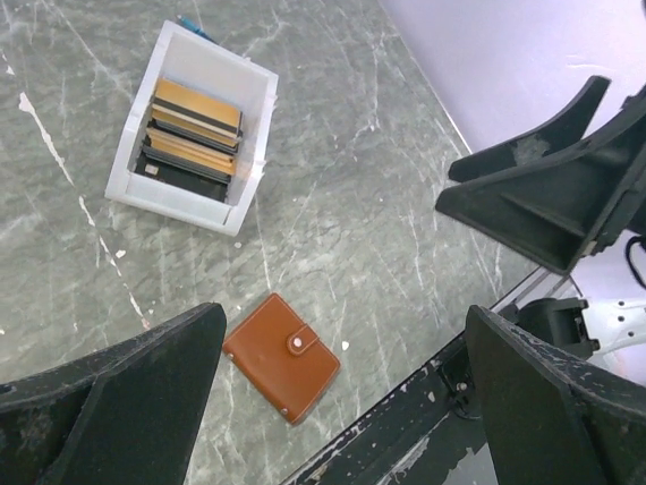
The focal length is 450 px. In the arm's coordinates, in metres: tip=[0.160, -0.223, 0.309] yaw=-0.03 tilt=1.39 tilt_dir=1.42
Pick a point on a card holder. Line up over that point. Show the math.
Card holder: pixel (273, 347)
Spot straight below the gripper: (168, 417)
Offset right in the image ≈ 0.080 m
Offset up in the image ≈ 0.071 m
Image right, in the arm's axes = (cos(yaw), sin(yaw)) = (cos(-0.03), sin(-0.03)) = (1.000, -0.030)
Image up, in the arm's axes = (-sin(yaw), cos(yaw)) = (0.030, 1.000)
Move = offset right · image right + offset up · image up = 0.080 · (1.000, -0.030) + 0.071 · (0.030, 1.000) = (0.082, 0.069) m
New position = tip + move = (0.160, -0.223) + (0.082, 0.069) = (0.242, -0.154) m
Distance to move = √(0.082² + 0.069²) = 0.107 m
Lined up already (within 0.02 m)? 0.107 ≥ 0.02, so no
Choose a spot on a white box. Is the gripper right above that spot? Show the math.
White box: pixel (185, 58)
Spot straight below the gripper: (168, 417)
Offset right in the image ≈ -0.066 m (measured parallel to the ground, though from here the point appears right of the landing spot)
Offset up in the image ≈ 0.341 m
Image right, in the arm's axes = (cos(yaw), sin(yaw)) = (cos(-0.03), sin(-0.03)) = (1.000, -0.030)
Image up, in the arm's axes = (-sin(yaw), cos(yaw)) = (0.030, 1.000)
Move = offset right · image right + offset up · image up = -0.066 · (1.000, -0.030) + 0.341 · (0.030, 1.000) = (-0.056, 0.343) m
New position = tip + move = (0.160, -0.223) + (-0.056, 0.343) = (0.104, 0.120) m
Distance to move = √((-0.056)² + 0.343²) = 0.348 m
Lined up (within 0.02 m)? 0.348 ≥ 0.02, so no
